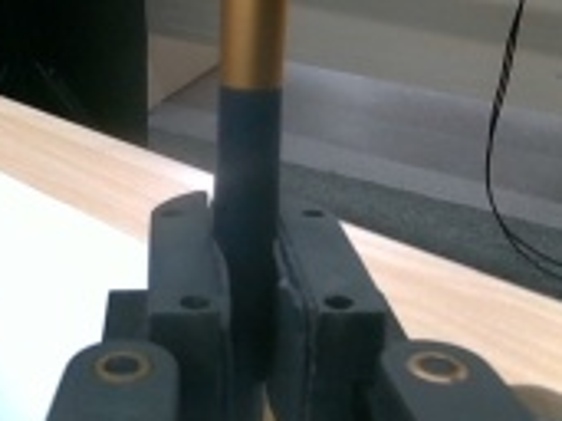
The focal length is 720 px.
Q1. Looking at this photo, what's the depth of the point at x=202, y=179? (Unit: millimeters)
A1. 480 millimeters

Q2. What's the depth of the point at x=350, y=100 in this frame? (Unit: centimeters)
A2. 168.3 centimeters

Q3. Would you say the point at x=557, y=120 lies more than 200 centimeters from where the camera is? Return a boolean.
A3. false

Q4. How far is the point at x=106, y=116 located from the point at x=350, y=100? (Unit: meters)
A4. 0.589 meters

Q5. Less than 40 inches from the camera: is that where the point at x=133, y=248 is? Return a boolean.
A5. true

